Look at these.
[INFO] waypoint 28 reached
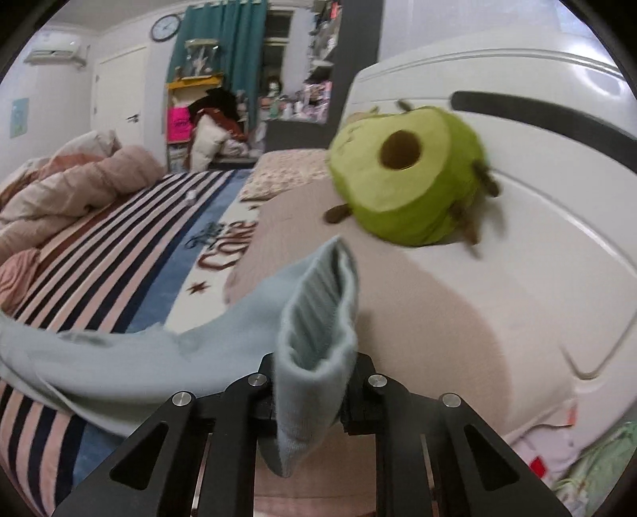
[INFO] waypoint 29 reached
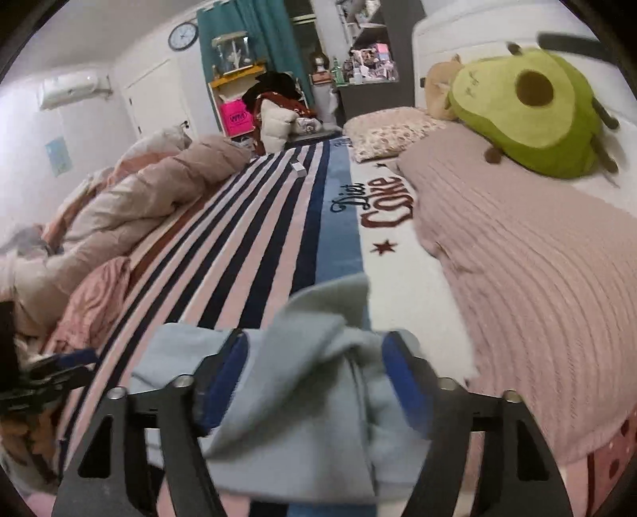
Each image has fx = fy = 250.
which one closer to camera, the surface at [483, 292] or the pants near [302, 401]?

the pants near [302, 401]

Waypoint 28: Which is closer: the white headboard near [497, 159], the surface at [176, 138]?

the white headboard near [497, 159]

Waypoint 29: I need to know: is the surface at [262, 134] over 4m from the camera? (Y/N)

N

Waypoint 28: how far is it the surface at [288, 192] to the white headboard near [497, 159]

0.47m

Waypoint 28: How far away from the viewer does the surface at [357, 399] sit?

0.08m

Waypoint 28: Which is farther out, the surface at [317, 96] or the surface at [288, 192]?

the surface at [317, 96]

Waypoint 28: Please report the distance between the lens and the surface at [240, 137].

1.70m

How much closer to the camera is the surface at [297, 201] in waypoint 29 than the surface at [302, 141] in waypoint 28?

0.69m

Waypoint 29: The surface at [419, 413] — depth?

0.06m

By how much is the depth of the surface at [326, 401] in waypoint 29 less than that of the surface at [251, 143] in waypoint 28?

1.67m

